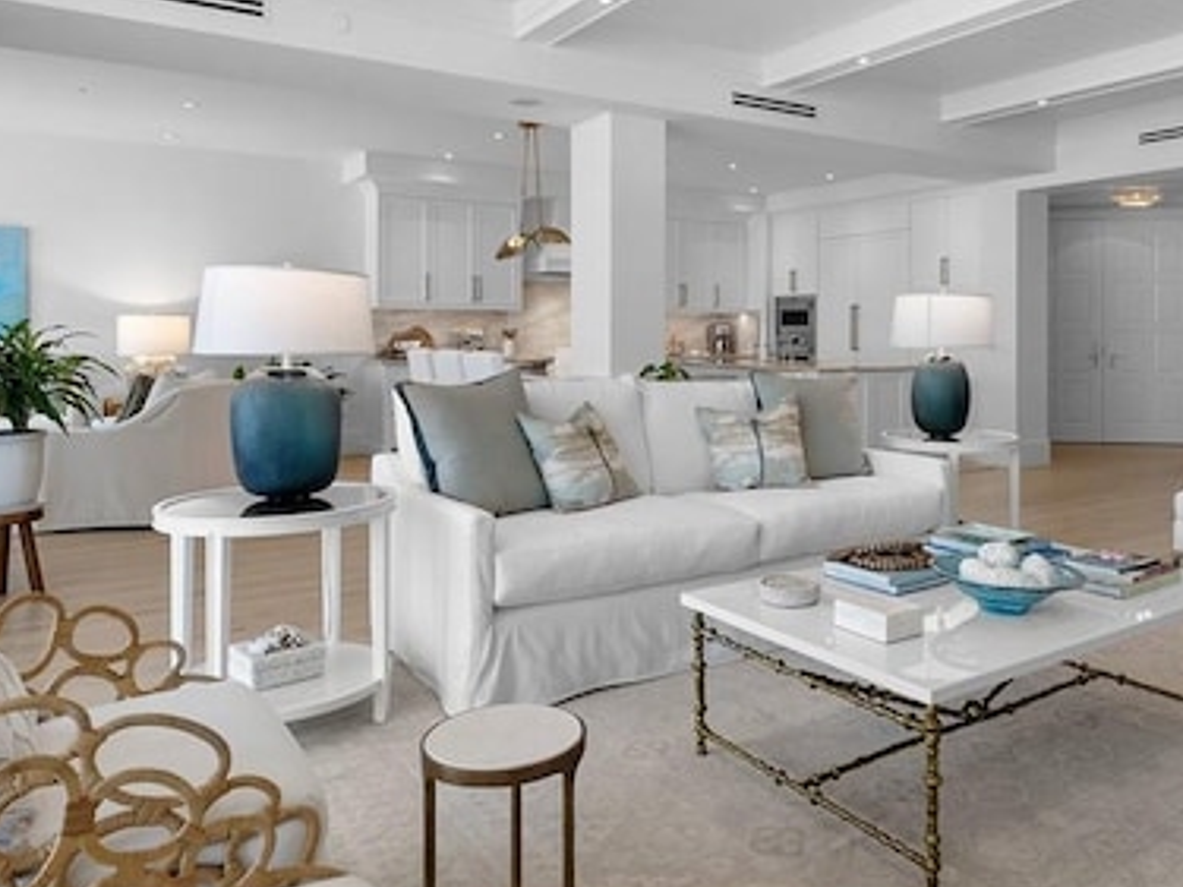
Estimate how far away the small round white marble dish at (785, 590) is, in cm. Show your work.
Edges: (757, 590), (821, 590)
Real size ≈ 16.6 cm
Size in pixels = 821 − 757 = 64 px
Focal length ≈ 990 px
Distance = focal length × real size / size in pixels = 990 × 16.6 / 64 = 256.8 cm
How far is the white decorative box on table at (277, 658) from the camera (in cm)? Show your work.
Edges: (229, 671), (326, 647)
Real size ≈ 29.3 cm
Size in pixels = √((326 − 229)² + (671 − 647)²) = 100 px
Distance = focal length × real size / size in pixels = 990 × 29.3 / 100 = 290.1 cm
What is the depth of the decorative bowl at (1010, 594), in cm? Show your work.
Edges: (955, 584), (1079, 583)
Real size ≈ 30.6 cm
Size in pixels = √((1079 − 955)² + (584 − 583)²) = 124 px
Distance = focal length × real size / size in pixels = 990 × 30.6 / 124 = 244.3 cm
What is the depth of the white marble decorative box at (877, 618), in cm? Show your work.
Edges: (831, 614), (922, 625)
Real size ≈ 21.5 cm
Size in pixels = √((922 − 831)² + (625 − 614)²) = 92 px
Distance = focal length × real size / size in pixels = 990 × 21.5 / 92 = 231.4 cm
